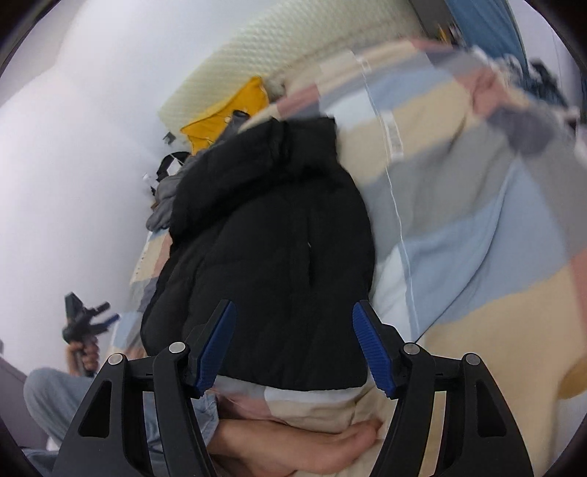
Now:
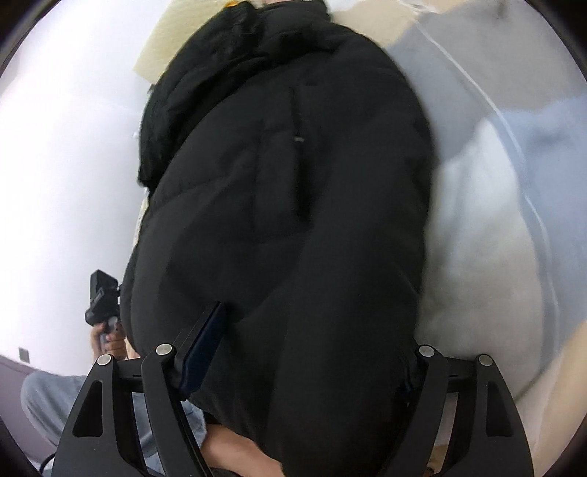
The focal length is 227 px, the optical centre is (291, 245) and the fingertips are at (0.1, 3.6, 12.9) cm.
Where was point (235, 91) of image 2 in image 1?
[267, 193]
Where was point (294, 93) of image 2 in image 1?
[308, 213]
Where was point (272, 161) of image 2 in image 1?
[297, 255]
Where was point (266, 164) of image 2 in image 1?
[294, 256]
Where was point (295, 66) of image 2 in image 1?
[308, 188]
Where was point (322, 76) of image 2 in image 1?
[326, 206]
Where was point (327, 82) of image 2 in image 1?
[328, 211]
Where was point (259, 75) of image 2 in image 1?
[284, 186]
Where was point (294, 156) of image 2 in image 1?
[308, 254]
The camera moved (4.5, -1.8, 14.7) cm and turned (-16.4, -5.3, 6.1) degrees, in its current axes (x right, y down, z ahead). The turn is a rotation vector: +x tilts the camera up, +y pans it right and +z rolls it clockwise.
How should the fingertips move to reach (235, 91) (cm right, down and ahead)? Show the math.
In image 1: (267, 193)
Lens distortion: too large to triangulate
Depth by eye: about 22.9 cm
Right of the camera: about -7.0 cm
Down from the camera: about -19.2 cm
Offset = (right, down, depth) - fingertips = (-7.0, -19.2, 22.9) - (0.1, 3.6, 12.9) = (-7.1, -22.8, 10.0) cm
Between the fingers? no
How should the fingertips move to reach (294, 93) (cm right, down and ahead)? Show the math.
In image 1: (308, 213)
Lens distortion: too large to triangulate
Depth by eye: about 15.8 cm
Right of the camera: about 0.2 cm
Down from the camera: about -12.6 cm
Offset = (right, down, depth) - fingertips = (0.2, -12.6, 15.8) - (0.1, 3.6, 12.9) = (0.1, -16.2, 2.9) cm
Between the fingers? no
